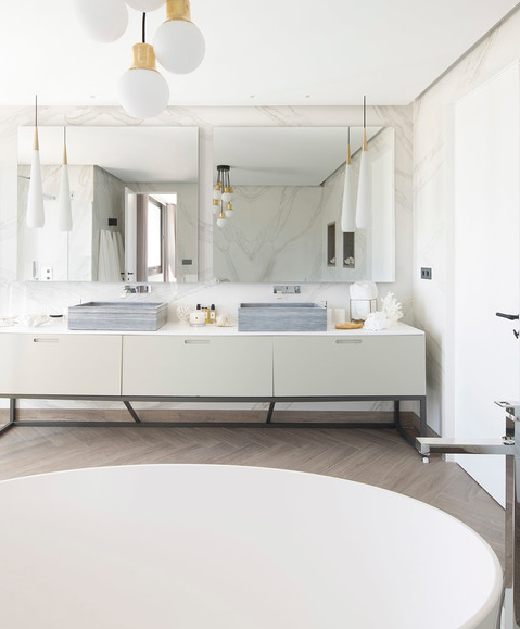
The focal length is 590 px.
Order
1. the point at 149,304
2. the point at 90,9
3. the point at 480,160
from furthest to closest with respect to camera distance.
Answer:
the point at 149,304 > the point at 480,160 > the point at 90,9

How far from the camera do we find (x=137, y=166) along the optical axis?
3.99 metres

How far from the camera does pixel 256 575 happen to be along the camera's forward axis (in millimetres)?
1455

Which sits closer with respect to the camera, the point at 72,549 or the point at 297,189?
the point at 72,549

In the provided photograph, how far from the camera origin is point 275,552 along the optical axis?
4.75 feet

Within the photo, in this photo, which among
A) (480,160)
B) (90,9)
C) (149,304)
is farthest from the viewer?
(149,304)

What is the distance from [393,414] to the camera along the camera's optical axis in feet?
13.7

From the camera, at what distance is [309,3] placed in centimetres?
241

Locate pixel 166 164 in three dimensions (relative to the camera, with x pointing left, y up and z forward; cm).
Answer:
(65, 105, 402)

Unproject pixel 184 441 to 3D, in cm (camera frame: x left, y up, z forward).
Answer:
(49, -80, 382)

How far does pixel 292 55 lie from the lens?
305 cm

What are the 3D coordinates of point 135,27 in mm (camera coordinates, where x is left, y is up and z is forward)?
(582, 1338, 2642)

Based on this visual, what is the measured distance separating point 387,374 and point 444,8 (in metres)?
2.02

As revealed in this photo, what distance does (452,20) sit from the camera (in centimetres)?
260

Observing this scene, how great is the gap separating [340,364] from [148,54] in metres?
2.51

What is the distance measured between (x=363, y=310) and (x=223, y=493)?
8.85 ft

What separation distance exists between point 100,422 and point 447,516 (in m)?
3.32

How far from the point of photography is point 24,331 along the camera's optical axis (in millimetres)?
3592

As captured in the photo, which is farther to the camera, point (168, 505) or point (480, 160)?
point (480, 160)

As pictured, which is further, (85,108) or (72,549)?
(85,108)

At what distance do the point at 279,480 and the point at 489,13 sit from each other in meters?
2.24

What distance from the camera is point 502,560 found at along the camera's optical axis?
2539 mm

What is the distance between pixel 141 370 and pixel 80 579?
2.20 m
